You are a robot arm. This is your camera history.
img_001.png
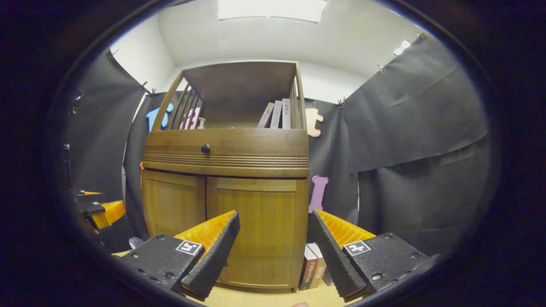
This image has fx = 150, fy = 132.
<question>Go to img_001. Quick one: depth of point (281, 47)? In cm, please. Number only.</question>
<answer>154.7</answer>
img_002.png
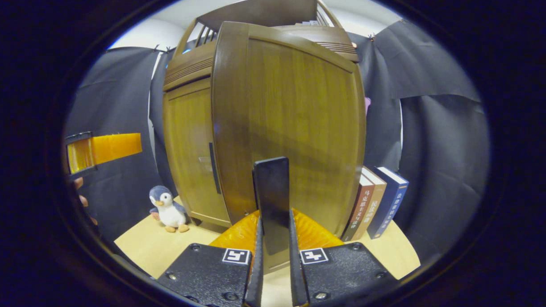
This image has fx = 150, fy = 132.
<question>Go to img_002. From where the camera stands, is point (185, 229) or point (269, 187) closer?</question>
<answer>point (269, 187)</answer>
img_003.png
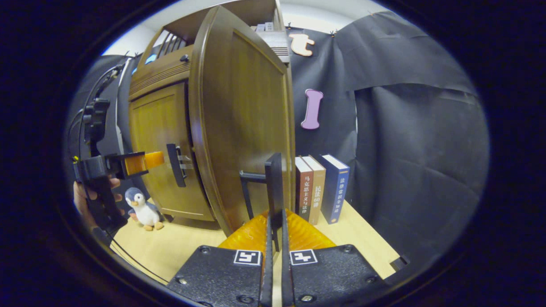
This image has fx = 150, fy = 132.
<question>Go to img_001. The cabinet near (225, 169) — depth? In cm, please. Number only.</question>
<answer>36.3</answer>
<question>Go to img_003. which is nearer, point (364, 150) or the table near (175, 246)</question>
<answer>table near (175, 246)</answer>
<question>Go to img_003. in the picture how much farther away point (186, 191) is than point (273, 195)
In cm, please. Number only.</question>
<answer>28.3</answer>
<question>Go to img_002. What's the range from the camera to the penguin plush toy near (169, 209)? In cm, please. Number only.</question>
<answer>43.4</answer>
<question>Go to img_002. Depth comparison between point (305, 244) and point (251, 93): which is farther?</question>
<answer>point (251, 93)</answer>
